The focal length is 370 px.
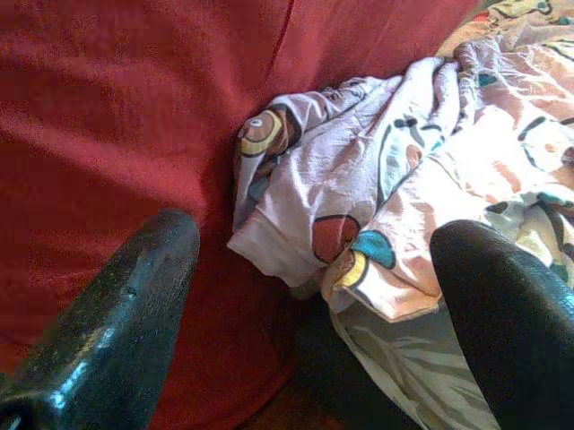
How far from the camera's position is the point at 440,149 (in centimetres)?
45.1

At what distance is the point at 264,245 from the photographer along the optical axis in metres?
0.370

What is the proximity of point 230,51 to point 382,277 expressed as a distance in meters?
0.236

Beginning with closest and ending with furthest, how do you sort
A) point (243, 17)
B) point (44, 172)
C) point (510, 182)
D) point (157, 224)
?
point (157, 224) < point (44, 172) < point (243, 17) < point (510, 182)

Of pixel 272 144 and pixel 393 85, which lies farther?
pixel 393 85

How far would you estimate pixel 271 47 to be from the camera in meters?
0.305

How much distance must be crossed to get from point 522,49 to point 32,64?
0.943 meters

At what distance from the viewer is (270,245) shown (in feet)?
1.218

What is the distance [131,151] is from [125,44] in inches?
2.99

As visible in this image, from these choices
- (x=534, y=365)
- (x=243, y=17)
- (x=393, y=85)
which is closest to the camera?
(x=534, y=365)

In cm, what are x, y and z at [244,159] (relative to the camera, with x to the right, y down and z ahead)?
(-4.1, -5.5, 35.8)

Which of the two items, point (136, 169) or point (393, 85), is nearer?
point (136, 169)

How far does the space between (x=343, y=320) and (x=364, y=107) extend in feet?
0.912

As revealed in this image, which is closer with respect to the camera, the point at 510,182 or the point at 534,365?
the point at 534,365

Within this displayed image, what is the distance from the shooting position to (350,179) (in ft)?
1.248

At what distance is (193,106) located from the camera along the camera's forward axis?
0.280 meters

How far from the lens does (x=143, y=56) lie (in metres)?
0.215

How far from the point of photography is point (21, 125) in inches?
7.42

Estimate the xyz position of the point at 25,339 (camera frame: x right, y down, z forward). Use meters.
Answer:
(-0.222, 0.107, 0.307)

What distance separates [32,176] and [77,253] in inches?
3.42

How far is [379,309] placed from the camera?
320 millimetres

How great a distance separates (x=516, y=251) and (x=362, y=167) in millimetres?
320

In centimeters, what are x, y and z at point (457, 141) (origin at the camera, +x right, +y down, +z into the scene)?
(22.6, -9.6, 46.9)
